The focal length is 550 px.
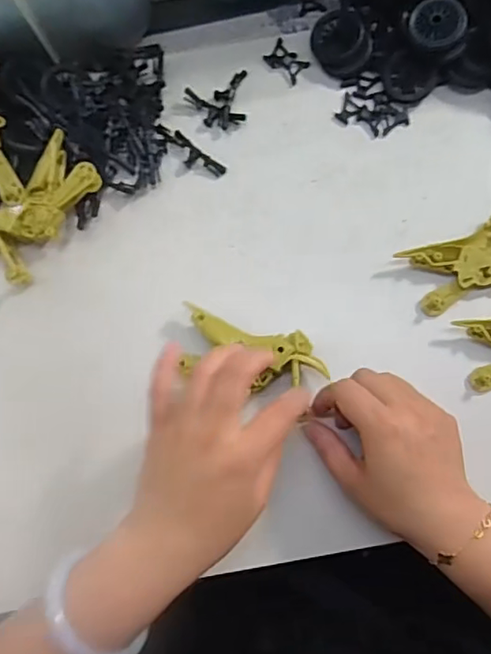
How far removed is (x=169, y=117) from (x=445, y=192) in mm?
206

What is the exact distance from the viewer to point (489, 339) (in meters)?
0.36

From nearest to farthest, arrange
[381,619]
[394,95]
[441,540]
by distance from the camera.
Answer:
[441,540] → [381,619] → [394,95]

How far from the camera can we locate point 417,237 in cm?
38.9

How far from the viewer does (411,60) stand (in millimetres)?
401

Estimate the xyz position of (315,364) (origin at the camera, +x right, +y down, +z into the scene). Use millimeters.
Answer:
(46, 26, 363)

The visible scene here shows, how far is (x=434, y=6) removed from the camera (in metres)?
0.39

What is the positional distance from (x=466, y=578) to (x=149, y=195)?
0.33 metres

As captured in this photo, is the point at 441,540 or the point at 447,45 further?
the point at 447,45

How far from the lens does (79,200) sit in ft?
1.35

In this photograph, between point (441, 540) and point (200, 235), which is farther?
point (200, 235)

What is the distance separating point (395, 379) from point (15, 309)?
0.27 m

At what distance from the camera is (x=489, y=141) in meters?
0.40

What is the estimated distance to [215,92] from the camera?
1.394 feet

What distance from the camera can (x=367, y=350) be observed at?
37.6 cm

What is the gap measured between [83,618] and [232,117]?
1.123 ft

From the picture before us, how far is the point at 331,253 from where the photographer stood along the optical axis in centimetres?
39.8

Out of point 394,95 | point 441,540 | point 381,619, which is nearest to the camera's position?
point 441,540

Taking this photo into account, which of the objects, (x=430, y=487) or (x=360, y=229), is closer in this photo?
(x=430, y=487)

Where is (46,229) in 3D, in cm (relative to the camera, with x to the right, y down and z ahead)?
(-13.7, -6.6, 40.1)

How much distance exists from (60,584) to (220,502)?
3.76 inches

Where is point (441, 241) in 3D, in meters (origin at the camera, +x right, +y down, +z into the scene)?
(0.135, -0.058, 0.382)

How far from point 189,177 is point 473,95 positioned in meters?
0.21
